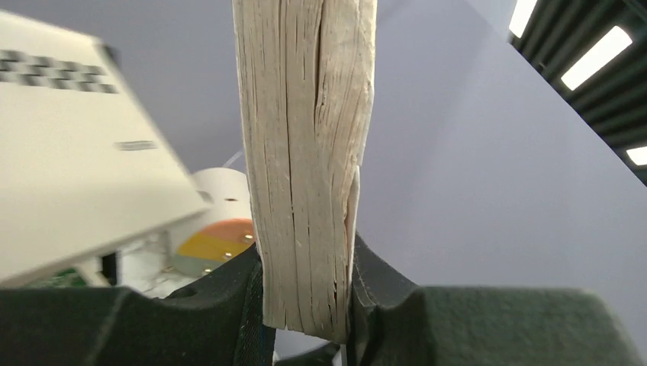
By my estimate, the spot at (115, 83) is 37.7 centimeters from the camera.
Along the camera's viewing axis, the spot at (168, 43) is 57.6 centimeters out.
The camera depth at the spot at (445, 30) is 78.9 centimeters.
Of the spot at (179, 155) and the spot at (102, 148), the camera is farther from the spot at (179, 155).
Between the spot at (156, 98) and the spot at (603, 65), the greater distance from the camera belongs to the spot at (603, 65).
The distance from the spot at (168, 43) to the spot at (102, 148) is 35.2 centimeters.
